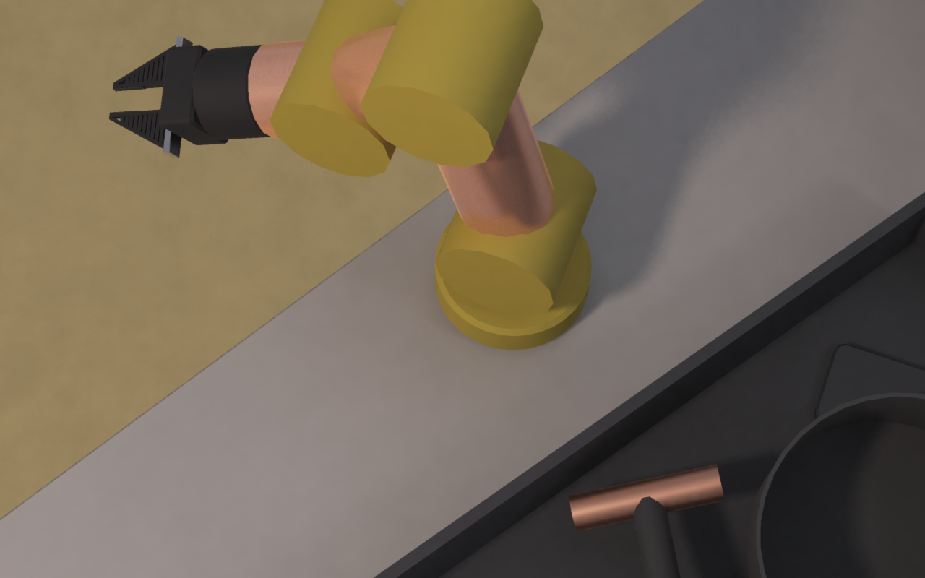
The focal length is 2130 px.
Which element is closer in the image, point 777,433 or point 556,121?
point 777,433

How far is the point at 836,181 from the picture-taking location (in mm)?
1728

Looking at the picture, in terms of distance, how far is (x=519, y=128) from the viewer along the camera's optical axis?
4.794 ft

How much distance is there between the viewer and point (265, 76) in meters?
1.555

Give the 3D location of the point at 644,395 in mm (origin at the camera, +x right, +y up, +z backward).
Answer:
(134, -78, -1566)

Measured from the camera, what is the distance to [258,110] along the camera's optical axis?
5.128 ft

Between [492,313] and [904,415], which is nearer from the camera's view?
[904,415]

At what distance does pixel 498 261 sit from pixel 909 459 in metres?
0.334

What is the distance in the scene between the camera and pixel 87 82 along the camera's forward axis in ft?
8.678

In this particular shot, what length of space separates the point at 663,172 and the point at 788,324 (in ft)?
0.558

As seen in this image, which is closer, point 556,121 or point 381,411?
point 381,411

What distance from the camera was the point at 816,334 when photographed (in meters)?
1.667

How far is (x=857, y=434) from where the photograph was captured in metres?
1.562

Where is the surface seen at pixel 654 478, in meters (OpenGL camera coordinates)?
(0.140, -0.138, -1.549)

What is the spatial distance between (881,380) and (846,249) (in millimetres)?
108

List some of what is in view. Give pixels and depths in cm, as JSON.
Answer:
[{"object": "hammer", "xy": [649, 511], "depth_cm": 153.3}]

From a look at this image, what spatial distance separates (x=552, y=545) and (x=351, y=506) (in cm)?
15.4

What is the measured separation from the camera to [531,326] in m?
1.632
